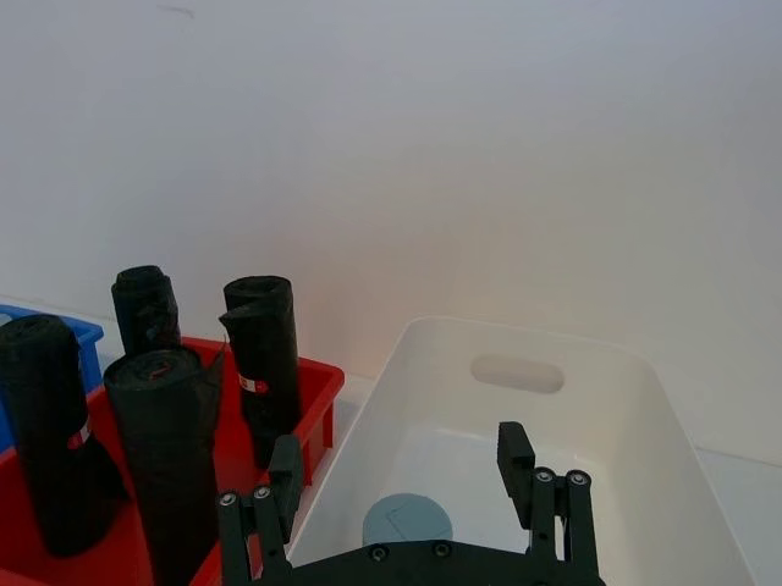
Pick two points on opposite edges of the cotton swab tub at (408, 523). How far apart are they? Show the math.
True span ≈ 4.7 cm
Edge pixels: (364, 520), (448, 514)
Span in the image = sqrt((448 - 364)^2 + (520 - 514)^2) = 84 px
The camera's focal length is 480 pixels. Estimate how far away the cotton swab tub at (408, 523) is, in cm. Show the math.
Depth = focal length * true span / span in the image = 480 * 4.7 / 84 = 26.9 cm
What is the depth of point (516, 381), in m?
0.413
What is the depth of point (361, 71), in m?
0.406
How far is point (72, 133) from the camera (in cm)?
51.8
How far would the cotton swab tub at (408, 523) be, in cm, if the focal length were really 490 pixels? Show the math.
Depth = focal length * true span / span in the image = 490 * 4.7 / 84 = 27.4 cm
